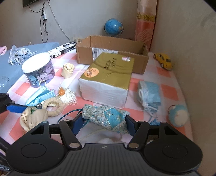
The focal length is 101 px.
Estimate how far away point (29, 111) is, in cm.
14.0
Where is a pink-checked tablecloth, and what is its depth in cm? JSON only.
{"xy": [166, 76], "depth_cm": 30.7}
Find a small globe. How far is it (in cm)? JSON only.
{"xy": [114, 27], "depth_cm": 89.4}
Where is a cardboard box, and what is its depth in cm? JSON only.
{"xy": [112, 55], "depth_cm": 25.4}
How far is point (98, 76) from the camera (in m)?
0.189
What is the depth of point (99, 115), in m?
0.132
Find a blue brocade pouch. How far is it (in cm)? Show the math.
Position in the image: (108, 116)
Endpoints: (82, 111), (126, 123)
Apparent size = sqrt((126 - 82)^2 + (123 - 111)^2) = 46 px
Real size: about 6.1 cm
Distance = focal length * real size / apparent size = 101 * 6.1 / 46 = 13.4 cm
